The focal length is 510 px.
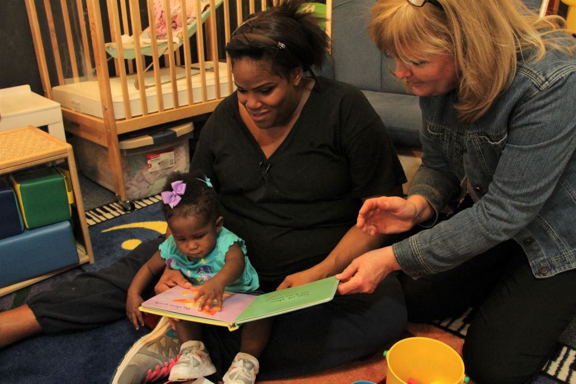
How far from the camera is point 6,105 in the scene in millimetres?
2150

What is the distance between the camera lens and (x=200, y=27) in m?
2.37

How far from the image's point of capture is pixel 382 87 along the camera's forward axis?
2381 mm

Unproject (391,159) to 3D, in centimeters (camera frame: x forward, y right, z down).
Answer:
(132, 27, -8)

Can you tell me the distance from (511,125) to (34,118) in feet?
6.07

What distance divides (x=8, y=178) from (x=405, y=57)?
1.39 metres

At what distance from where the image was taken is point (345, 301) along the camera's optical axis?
1.31 metres

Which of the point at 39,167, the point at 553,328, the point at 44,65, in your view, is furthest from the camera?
the point at 44,65

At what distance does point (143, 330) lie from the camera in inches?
58.3

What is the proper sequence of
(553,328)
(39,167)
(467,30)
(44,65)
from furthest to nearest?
(44,65) > (39,167) > (553,328) > (467,30)

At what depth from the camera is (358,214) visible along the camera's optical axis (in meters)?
1.29

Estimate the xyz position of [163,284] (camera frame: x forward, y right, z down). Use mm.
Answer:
(1340, -324, 241)

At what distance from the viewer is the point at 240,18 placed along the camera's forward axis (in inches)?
101

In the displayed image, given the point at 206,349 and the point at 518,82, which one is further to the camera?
the point at 206,349

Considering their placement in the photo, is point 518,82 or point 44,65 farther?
point 44,65

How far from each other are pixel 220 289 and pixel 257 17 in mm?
668

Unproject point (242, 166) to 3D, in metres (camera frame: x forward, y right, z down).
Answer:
(1.36, -0.12, -0.07)

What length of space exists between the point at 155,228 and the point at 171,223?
888 mm

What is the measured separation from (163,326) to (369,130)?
73cm

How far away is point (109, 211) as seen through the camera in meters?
2.26

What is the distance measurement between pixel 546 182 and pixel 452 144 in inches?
10.5

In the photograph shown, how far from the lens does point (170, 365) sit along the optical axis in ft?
4.28

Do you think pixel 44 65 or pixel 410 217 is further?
pixel 44 65
